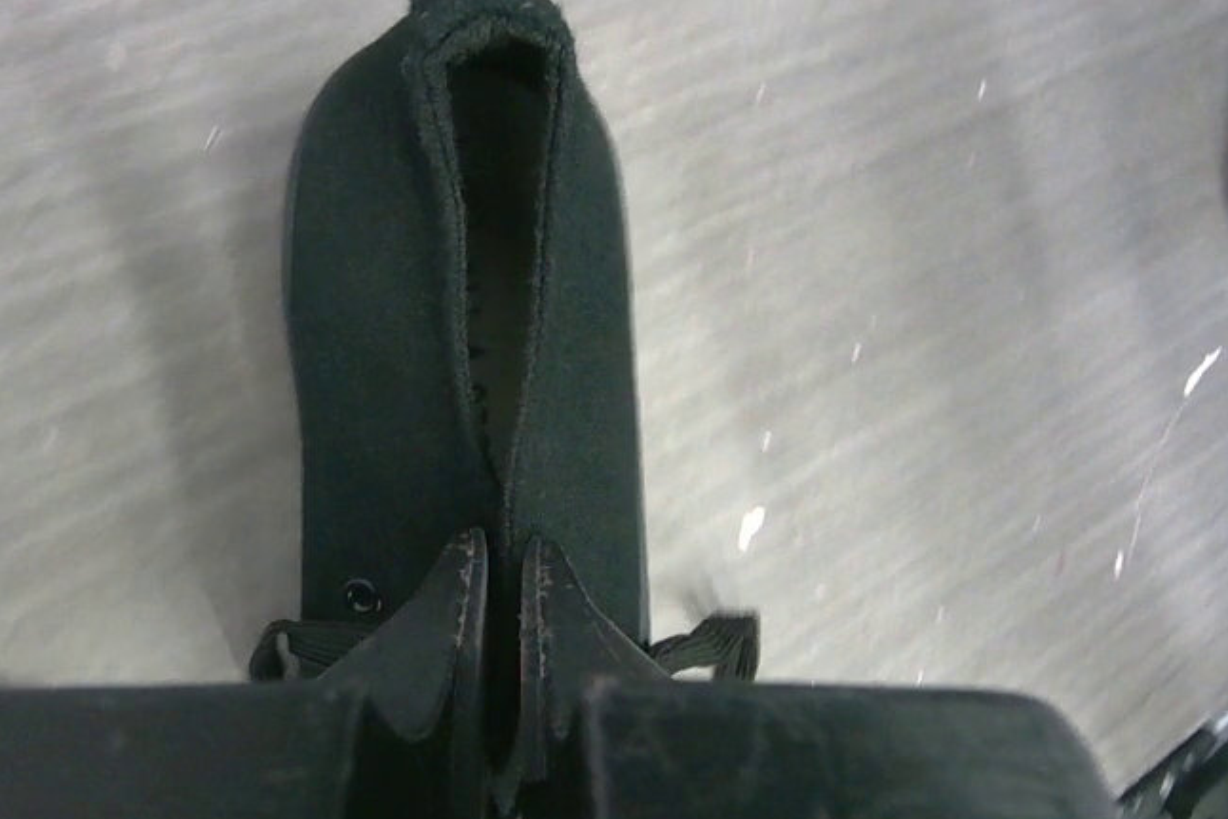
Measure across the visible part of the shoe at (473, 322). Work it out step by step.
Physical size ≈ 6.0 cm
Edges: (290, 333), (630, 313)
Apparent size = √((630 − 290)² + (333 − 313)²) = 341 px
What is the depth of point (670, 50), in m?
0.231
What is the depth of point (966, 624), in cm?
29.7
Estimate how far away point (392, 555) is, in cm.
14.0
